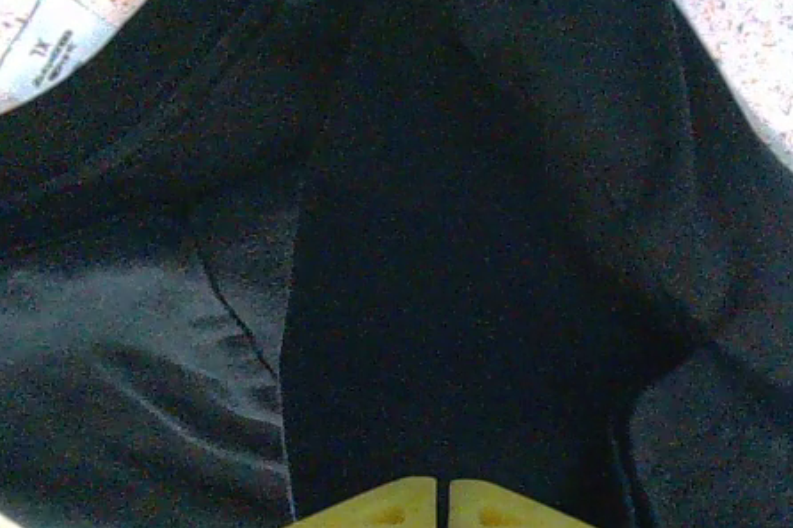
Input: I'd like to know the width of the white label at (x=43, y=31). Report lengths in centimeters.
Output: 1.7 centimeters
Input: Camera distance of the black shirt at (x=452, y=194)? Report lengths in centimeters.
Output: 20.0 centimeters
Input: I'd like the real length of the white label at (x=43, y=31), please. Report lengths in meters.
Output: 0.031 meters
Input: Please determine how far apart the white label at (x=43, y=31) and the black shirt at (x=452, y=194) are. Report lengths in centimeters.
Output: 11.7 centimeters
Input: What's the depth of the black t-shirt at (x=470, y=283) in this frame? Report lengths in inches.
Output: 8.0 inches
